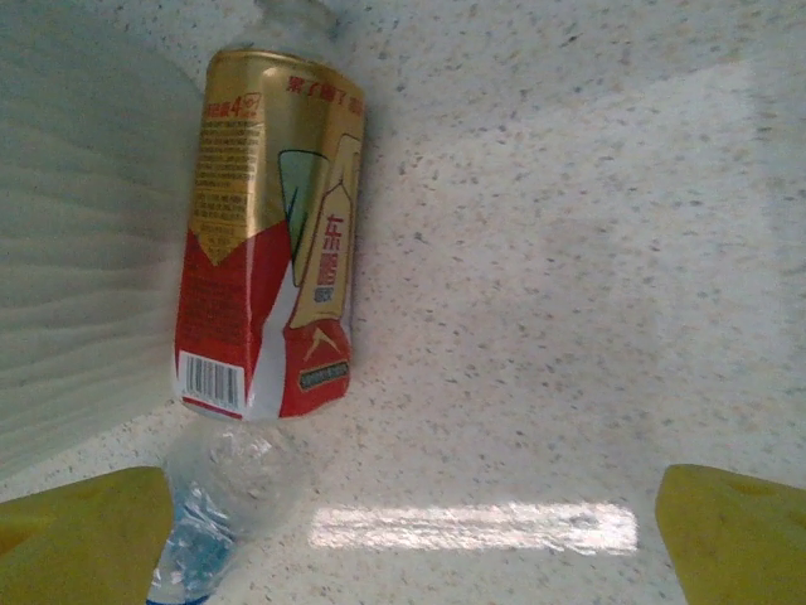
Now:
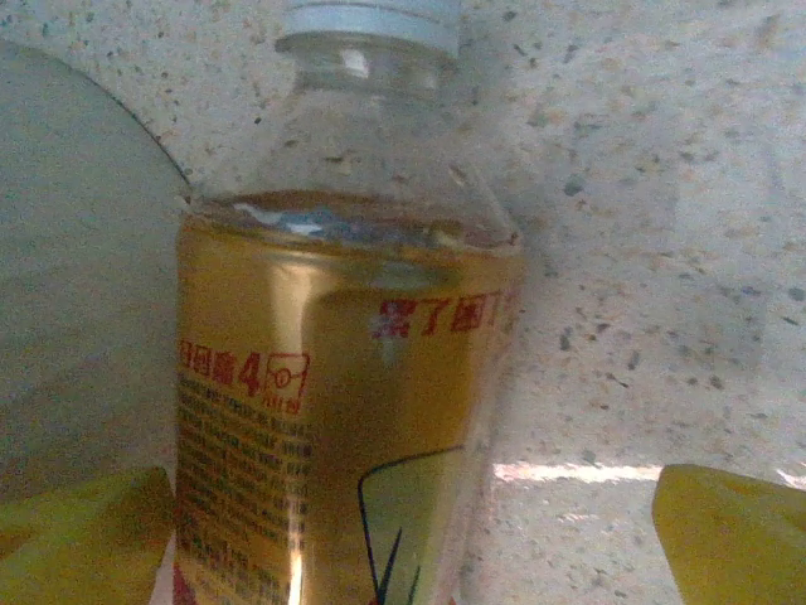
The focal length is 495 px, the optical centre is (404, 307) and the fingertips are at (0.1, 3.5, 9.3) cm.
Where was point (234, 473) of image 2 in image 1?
[225, 156]
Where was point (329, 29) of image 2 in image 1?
out of view
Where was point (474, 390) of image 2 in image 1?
[333, 132]
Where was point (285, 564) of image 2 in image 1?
[245, 188]
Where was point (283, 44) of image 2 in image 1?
[256, 1]
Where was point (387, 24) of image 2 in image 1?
out of view
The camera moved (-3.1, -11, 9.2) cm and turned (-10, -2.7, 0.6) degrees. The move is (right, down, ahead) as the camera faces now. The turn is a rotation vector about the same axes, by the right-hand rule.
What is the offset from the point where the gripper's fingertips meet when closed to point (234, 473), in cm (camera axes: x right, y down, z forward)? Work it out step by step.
Same point in image 1: (225, 156)
Lens distortion: small
With the camera's turn undone = (225, 156) rotated by (10, 2.7, -0.6) degrees = (237, 61)
Shift in y = 61 - 473 = -412 px
Pixels from centre = 61 - 307 = -246 px
Depth = (focal length · move down - pixels from centre · move ahead) / shift = (495 · (-11) - (-246) · 9.2) / (-412) = (-5445 - (-2263.2)) / (-412) = -3181.8 / (-412) = 7.7 cm
Right of the camera = (x - centre x) · depth / focal length = (234 - 404) · 7.7 / 495 = -2.6 cm
Down from the camera = (y - centre y) · depth / focal length = (473 - 307) · 7.7 / 495 = 2.6 cm
From the fingertips = (right, down, depth) - fingertips = (-2.6, 2.6, 7.7) - (0.1, 3.5, 9.3) = (-2.7, -0.9, -1.6) cm
Would the fingertips close on that exact spot? maybe
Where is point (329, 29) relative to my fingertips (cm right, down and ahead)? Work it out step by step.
Same point in image 1: out of view, so can't triangulate
Estimated depth ≈ 7.4 cm
Right of the camera = (x - centre x) · depth / focal length = (329 - 404) · 7.4 / 495 = -1.1 cm
Down from the camera = (y - centre y) · depth / focal length = (29 - 307) · 7.4 / 495 = -4.2 cm
From the fingertips = (right, down, depth) - fingertips = (-1.1, -4.2, 7.4) - (0.1, 3.5, 9.3) = (-1.2, -7.7, -1.9) cm
Would the fingertips close on that exact spot? no
